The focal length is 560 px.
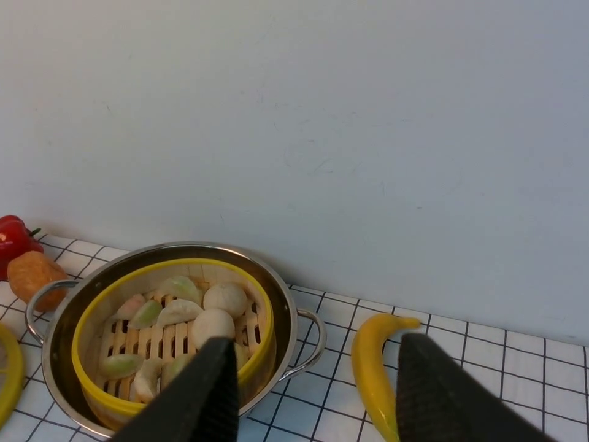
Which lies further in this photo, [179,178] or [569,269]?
[179,178]

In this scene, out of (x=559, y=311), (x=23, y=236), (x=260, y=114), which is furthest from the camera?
(x=23, y=236)

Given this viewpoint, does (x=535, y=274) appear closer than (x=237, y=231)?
Yes

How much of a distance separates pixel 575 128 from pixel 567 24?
0.335 ft

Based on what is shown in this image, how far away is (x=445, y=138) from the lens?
57.5cm

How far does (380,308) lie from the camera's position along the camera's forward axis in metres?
0.745

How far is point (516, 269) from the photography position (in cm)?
65.4

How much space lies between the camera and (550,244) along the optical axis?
2.027 feet

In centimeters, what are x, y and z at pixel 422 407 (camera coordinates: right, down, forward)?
(2.3, 3.3, 9.9)

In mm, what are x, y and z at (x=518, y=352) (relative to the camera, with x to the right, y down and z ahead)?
(278, 163, 690)

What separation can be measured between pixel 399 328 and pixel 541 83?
1.115ft

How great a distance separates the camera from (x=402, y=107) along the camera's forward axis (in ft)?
1.860

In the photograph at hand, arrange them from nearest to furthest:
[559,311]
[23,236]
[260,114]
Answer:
[260,114] < [559,311] < [23,236]

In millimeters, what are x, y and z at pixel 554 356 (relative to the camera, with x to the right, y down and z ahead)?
(321, 167, 684)

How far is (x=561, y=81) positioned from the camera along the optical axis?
0.507m

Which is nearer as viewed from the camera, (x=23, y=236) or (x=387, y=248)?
(x=387, y=248)

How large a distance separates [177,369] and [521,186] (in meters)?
0.407

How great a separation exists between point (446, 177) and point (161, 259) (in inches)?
14.58

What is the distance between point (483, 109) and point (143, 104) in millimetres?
382

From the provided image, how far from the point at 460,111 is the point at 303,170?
0.623 feet

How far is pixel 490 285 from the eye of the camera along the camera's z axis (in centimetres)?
68.0

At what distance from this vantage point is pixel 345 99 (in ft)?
1.903

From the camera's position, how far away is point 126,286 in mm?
684
